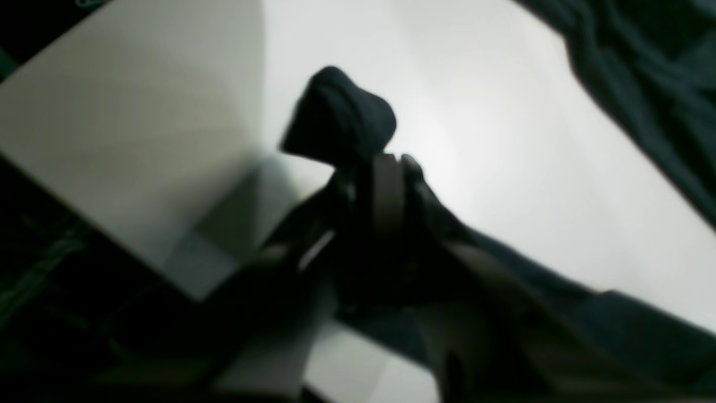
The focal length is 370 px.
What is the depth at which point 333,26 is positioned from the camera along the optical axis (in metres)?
0.241

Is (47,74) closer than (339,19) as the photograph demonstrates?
Yes

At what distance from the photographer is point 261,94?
0.217 metres

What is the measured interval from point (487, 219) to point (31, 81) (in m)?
0.263

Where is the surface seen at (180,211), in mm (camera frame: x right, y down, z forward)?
(-90, 5, 191)

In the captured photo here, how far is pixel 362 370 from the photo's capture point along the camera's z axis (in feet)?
0.628

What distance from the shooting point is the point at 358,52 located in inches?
9.44

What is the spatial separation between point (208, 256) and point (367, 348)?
95mm

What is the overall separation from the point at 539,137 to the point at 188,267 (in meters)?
0.239

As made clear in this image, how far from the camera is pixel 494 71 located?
262 millimetres

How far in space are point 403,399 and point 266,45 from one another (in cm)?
21.8

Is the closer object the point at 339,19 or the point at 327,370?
the point at 327,370

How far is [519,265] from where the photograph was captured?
226 millimetres

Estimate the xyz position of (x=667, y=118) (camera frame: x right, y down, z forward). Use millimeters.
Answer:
(250, -67, 284)

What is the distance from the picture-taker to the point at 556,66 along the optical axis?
0.914 ft

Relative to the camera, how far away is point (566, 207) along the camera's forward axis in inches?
9.66

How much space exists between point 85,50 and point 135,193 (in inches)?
3.39

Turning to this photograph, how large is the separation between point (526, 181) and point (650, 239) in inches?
4.16

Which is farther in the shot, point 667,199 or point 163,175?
point 667,199

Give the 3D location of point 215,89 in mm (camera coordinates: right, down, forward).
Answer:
(-81, -64, 211)

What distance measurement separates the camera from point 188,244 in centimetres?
18.8
